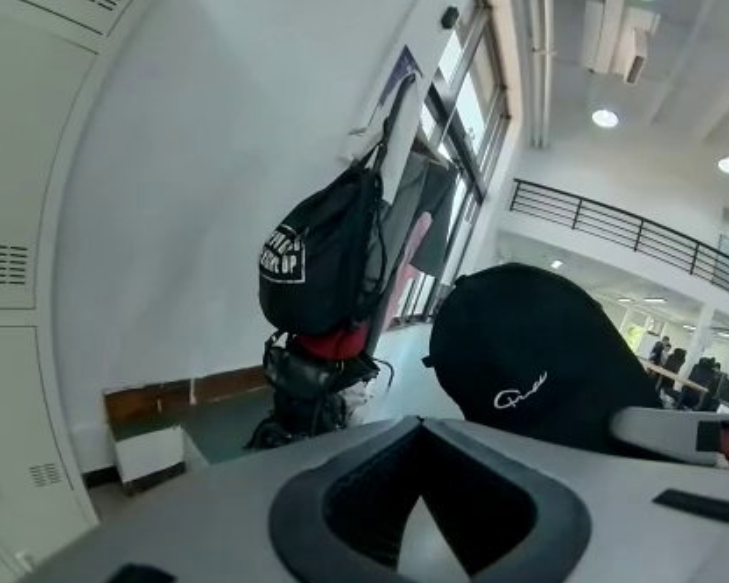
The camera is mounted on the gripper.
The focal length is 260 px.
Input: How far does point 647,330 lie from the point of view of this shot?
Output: about 4.380 m
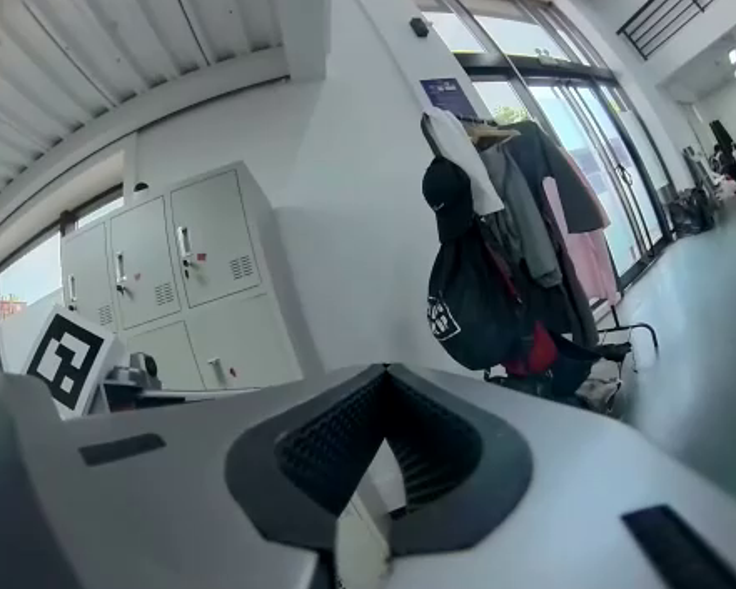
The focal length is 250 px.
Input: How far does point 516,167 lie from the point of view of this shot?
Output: about 0.745 m
